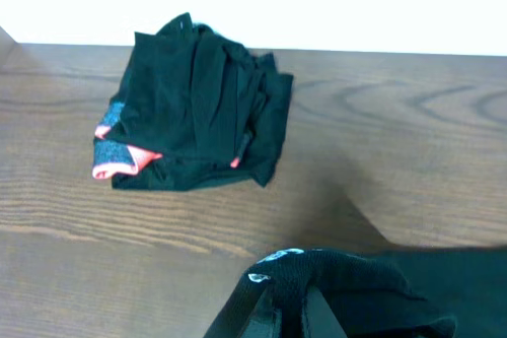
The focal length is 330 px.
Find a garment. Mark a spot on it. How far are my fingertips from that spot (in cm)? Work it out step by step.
Where the fingertips would meet: at (280, 299), depth ≈ 9.5 cm
Garment: at (202, 96), depth ≈ 39.4 cm
Ahead = object depth - fingertip depth = 39.4 - 9.5 = 29.9 cm
Right of the fingertips ≈ -9.7 cm
Down from the fingertips ≈ -13.7 cm
Straight-line distance = √(ahead² + right² + down²) = √(29.9² + (-9.7)² + (-13.7)²) = 34.3 cm
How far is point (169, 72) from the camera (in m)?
0.41
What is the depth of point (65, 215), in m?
0.47
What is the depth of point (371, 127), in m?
0.48
